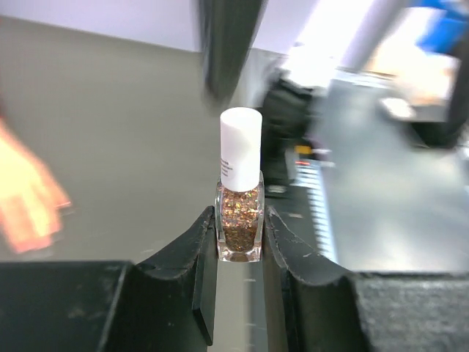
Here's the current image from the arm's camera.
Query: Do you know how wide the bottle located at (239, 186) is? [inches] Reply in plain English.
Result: The true width of the bottle located at (239, 186) is 0.8 inches.
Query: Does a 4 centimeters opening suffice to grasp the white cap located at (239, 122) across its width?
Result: yes
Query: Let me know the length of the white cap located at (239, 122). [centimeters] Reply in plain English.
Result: The actual length of the white cap located at (239, 122) is close to 3.3 centimeters.
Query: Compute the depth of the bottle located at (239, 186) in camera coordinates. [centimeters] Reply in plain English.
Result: From the lens, the bottle located at (239, 186) is about 11.5 centimeters away.
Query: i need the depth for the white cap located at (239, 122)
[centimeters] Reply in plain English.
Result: From the lens, the white cap located at (239, 122) is about 10.0 centimeters away.
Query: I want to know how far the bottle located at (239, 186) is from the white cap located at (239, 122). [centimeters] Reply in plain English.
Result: distance from the bottle located at (239, 186) to the white cap located at (239, 122) is roughly 2.7 centimeters
